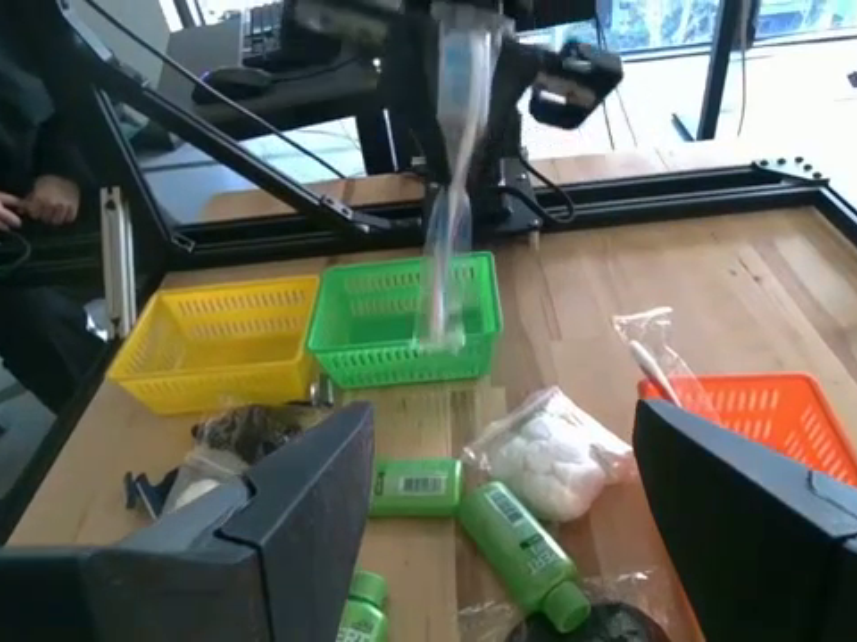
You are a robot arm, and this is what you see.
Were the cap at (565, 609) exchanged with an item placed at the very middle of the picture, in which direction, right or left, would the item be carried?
right
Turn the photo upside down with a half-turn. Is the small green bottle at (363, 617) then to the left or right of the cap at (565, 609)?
right
